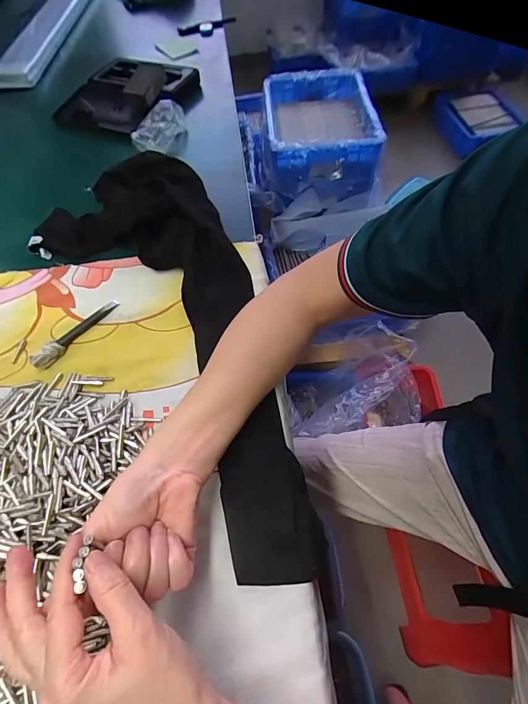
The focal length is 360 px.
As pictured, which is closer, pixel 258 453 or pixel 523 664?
pixel 258 453

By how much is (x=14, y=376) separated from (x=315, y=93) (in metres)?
1.118

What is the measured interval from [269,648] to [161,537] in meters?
0.109

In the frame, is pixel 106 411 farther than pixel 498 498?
No

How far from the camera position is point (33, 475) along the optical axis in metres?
0.307

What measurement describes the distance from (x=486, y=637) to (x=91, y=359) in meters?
0.681

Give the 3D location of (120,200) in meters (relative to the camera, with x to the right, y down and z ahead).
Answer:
(-0.185, -0.194, 0.466)

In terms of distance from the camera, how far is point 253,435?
328 millimetres

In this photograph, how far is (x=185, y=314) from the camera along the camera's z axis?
398mm

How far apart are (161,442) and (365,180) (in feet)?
3.133

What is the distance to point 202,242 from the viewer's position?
427 mm

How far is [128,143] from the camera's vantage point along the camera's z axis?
600 millimetres

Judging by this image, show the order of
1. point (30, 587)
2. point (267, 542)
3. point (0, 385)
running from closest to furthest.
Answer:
point (30, 587) → point (267, 542) → point (0, 385)

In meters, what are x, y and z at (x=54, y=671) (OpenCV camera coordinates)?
(-0.102, 0.155, 0.176)

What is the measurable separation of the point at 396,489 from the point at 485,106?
5.962 feet

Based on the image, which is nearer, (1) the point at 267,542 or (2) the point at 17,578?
(2) the point at 17,578

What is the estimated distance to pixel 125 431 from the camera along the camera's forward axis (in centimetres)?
33.0

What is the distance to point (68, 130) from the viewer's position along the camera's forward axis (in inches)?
25.26

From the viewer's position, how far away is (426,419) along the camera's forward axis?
552 mm

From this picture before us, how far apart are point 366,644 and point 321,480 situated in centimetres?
65.3

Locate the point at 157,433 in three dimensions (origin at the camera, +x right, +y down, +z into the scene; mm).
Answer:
(-81, 62, 275)

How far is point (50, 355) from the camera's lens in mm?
376

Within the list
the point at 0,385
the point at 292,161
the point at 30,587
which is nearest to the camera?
the point at 30,587
